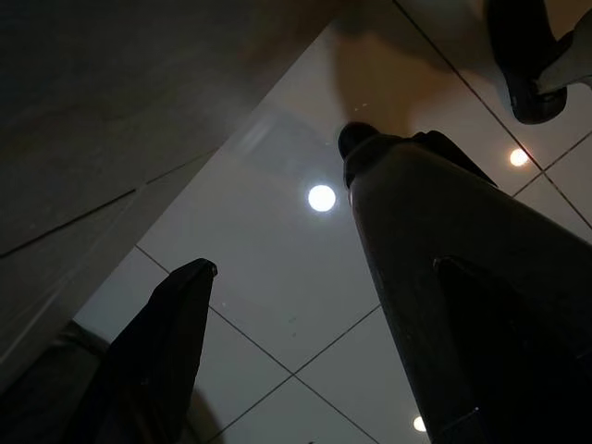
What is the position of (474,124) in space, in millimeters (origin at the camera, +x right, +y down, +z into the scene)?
(272, -140, 571)

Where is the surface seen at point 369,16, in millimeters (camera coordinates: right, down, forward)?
(100, -278, 519)

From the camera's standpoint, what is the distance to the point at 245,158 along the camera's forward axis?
0.605 meters

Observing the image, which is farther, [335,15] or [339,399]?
[339,399]

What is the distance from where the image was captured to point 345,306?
693 mm

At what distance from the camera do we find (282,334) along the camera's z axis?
719mm

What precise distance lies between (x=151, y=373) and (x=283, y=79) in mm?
541

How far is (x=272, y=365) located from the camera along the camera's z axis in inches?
29.39

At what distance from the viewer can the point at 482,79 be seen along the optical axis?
0.549 metres

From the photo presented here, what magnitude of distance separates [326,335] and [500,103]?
1.633 feet

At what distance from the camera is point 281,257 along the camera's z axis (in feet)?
2.184

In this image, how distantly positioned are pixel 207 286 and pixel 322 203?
52.9 centimetres

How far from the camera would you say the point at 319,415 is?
0.784m

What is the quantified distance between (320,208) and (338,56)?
237mm

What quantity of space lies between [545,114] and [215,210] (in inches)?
20.99

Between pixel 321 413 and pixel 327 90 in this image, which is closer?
pixel 327 90

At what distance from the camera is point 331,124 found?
0.578 metres

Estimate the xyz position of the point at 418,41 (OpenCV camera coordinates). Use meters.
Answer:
(0.172, -0.249, 0.531)

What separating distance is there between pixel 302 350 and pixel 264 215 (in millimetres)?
286

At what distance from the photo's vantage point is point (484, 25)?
0.523 metres

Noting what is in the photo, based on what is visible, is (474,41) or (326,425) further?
(326,425)
